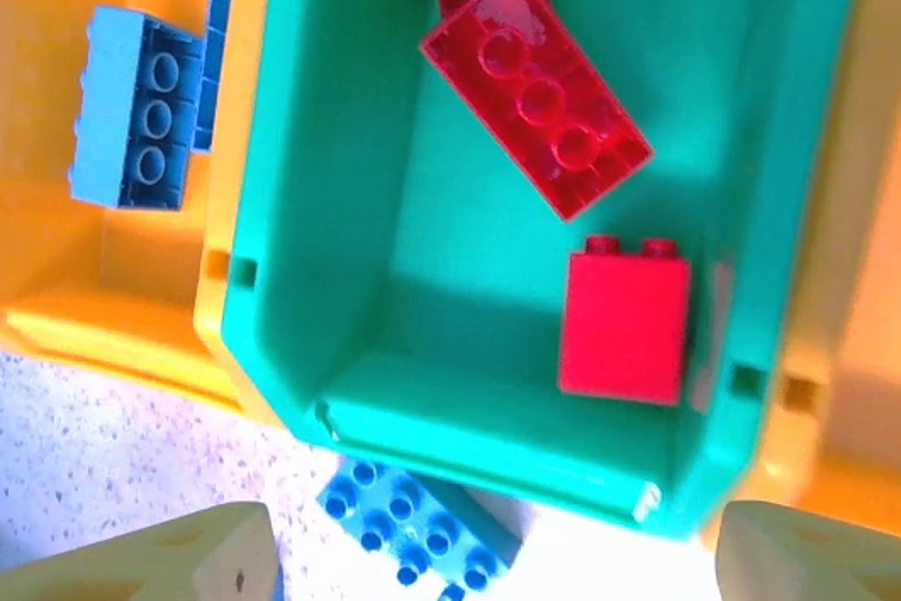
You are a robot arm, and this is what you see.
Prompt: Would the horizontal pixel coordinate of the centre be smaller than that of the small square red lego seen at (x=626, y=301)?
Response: yes

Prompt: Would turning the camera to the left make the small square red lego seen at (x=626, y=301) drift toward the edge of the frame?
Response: yes

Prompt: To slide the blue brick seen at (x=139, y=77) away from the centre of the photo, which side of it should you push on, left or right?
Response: right

